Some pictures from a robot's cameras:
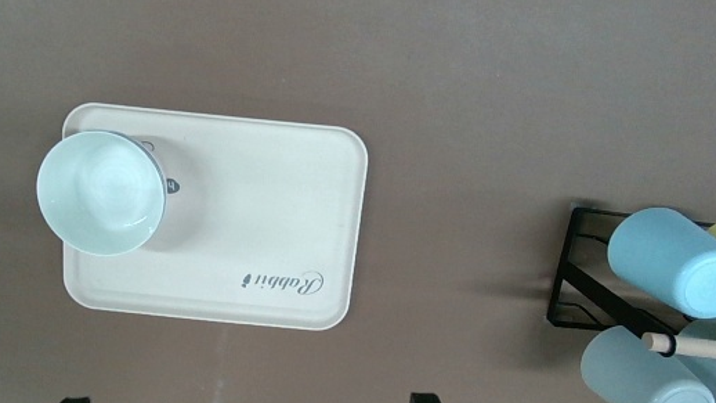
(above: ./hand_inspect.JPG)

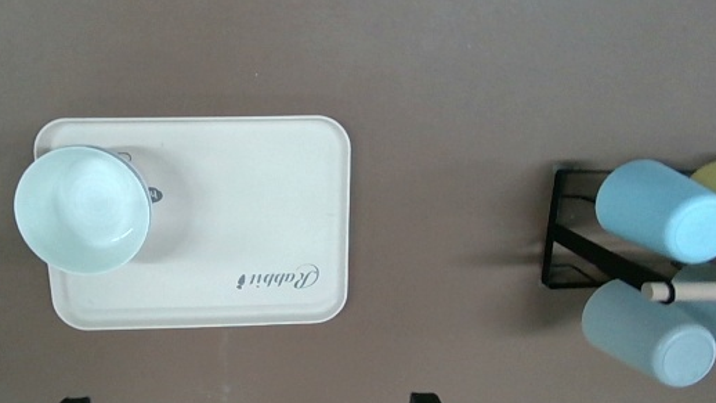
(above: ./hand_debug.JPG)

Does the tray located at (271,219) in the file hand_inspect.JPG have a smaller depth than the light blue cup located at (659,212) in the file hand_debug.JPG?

no

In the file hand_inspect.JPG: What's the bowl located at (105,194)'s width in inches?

4.8 inches

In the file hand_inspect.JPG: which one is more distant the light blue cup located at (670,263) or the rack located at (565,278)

the rack

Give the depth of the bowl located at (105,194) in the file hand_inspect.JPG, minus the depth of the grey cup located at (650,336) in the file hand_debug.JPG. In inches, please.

3.8 inches

